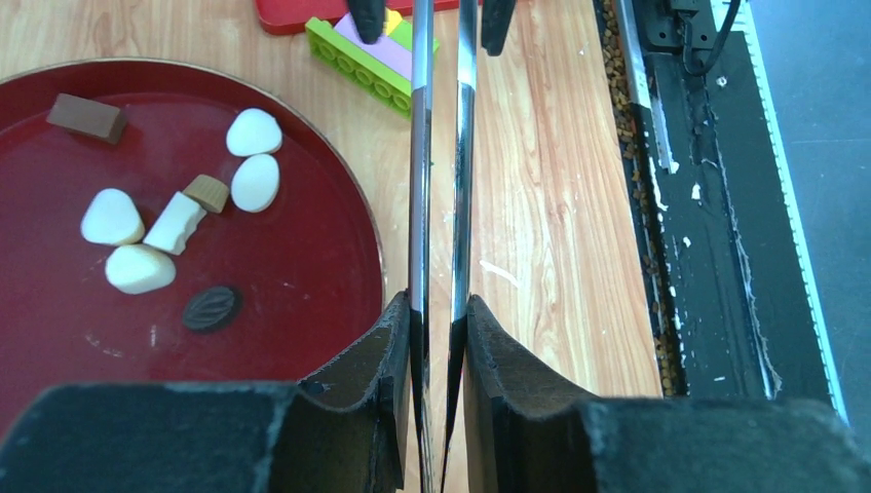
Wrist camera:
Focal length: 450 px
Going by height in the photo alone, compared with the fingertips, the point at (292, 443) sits lower.
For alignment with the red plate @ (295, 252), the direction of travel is left.
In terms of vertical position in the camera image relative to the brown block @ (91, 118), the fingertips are further down.
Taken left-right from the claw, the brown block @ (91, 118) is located 0.219 meters left.
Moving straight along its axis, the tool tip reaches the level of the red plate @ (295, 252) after 0.102 meters.
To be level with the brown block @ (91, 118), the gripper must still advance 0.155 meters.
